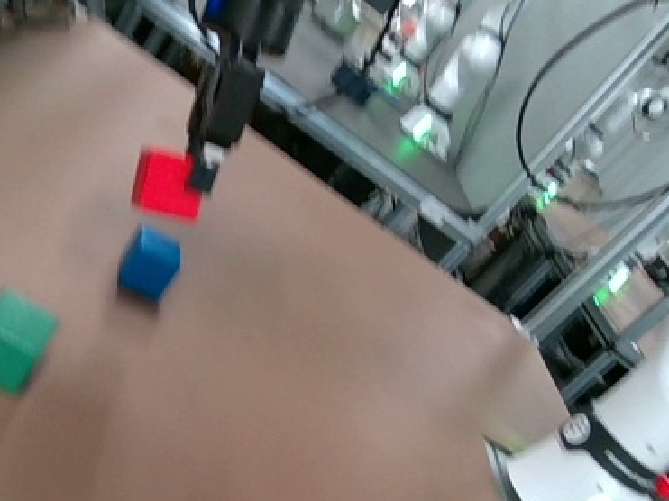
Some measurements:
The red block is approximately 2.1 inches in width.
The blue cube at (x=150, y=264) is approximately 2.1 inches in width.
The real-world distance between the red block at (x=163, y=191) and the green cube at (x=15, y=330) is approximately 8.1 inches.
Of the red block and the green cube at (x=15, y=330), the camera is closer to the green cube.
